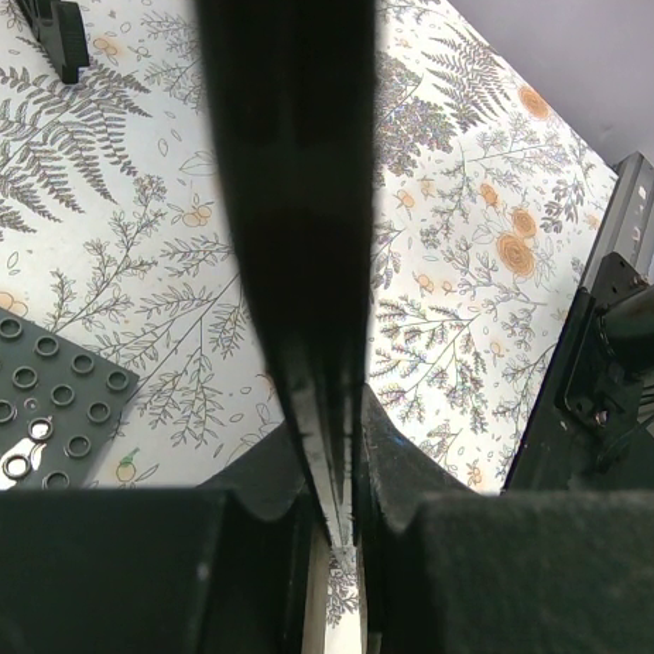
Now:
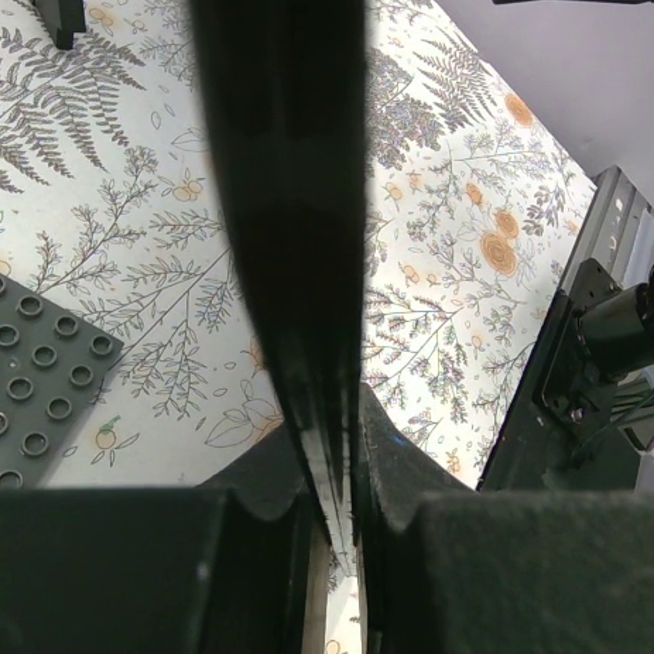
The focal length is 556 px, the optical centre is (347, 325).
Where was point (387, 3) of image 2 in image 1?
[393, 3]
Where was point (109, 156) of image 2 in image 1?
[118, 187]
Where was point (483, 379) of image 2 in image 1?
[503, 386]
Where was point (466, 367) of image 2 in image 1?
[485, 375]
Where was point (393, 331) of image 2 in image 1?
[409, 343]
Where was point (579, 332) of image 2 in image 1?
[602, 331]
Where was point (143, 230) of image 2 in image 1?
[154, 260]
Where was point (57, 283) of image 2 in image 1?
[72, 319]
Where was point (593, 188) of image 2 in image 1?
[615, 177]
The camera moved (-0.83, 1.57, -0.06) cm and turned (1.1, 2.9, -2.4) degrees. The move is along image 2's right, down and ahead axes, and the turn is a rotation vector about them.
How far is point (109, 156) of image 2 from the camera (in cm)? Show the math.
Match in image 1: (118, 187)
Lens distortion: small
Corrected for the turn = (118, 187) rotated by (-1.1, -2.9, 2.4) degrees = (91, 185)
Shift in y = 185 - 156 = 29 px
Pixels from centre = 185 - 325 = -140 px
Depth = (focal length * move down - pixels from centre * move ahead) / shift = (556 * 1.57 - (-140) * (-0.06)) / 29 = (872.92 - 8.4) / 29 = 864.52 / 29 = 29.8 cm
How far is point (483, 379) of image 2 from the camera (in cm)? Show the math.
Match in image 1: (503, 386)
Lens distortion: small
Corrected for the turn = (503, 386) rotated by (-1.1, -2.9, 2.4) degrees = (471, 402)
Shift in y = 402 - 379 = 23 px
Pixels from centre = 402 - 325 = 77 px
Depth = (focal length * move down - pixels from centre * move ahead) / shift = (556 * 1.57 - 77 * (-0.06)) / 23 = (872.92 - (-4.62)) / 23 = 877.54 / 23 = 38.2 cm
